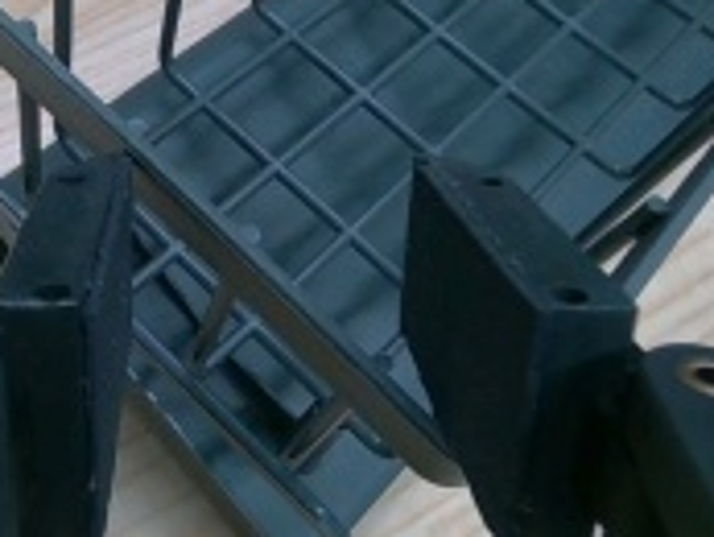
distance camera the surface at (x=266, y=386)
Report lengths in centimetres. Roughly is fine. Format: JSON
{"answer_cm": 18}

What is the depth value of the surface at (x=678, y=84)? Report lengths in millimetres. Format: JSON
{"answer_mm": 254}

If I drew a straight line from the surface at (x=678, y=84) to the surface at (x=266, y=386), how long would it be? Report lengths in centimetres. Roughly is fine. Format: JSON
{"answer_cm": 15}

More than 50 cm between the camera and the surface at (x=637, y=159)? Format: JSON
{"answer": false}

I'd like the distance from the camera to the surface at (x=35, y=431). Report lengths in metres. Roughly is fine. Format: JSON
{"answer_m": 0.07}

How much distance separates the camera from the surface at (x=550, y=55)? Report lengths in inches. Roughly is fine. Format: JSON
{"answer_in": 9}

